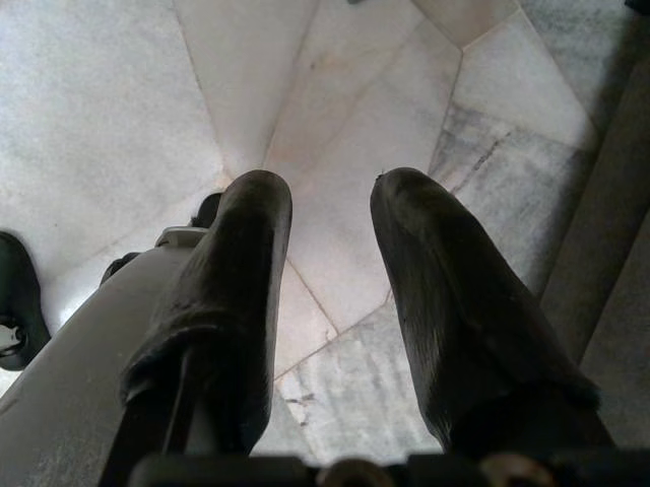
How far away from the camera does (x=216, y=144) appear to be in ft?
1.933

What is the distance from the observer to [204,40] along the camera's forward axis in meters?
0.567

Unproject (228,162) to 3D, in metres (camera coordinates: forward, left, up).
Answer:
(0.595, 0.140, 0.108)

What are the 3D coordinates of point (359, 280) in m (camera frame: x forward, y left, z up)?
(0.653, -0.056, -0.070)

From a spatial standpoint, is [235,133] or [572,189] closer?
[235,133]

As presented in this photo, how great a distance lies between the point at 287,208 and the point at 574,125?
72.5cm

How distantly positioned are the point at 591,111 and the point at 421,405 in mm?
750

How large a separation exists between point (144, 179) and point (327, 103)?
0.940 feet

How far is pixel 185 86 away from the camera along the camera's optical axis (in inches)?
22.54

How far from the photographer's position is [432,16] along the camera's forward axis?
604 mm

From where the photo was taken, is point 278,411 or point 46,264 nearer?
point 46,264

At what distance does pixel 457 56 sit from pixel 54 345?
0.644m

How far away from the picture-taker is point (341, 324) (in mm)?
659

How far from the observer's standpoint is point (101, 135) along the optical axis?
56.8 cm

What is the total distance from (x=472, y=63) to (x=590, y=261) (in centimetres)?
33.5

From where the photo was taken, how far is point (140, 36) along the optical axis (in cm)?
55.6

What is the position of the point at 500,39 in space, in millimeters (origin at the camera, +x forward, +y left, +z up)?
(623, -272, 304)

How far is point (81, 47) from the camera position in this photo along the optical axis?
549 mm

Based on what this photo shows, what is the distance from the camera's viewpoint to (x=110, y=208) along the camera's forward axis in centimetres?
58.4

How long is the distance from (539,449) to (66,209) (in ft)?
2.141

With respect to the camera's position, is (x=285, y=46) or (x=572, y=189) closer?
(x=285, y=46)
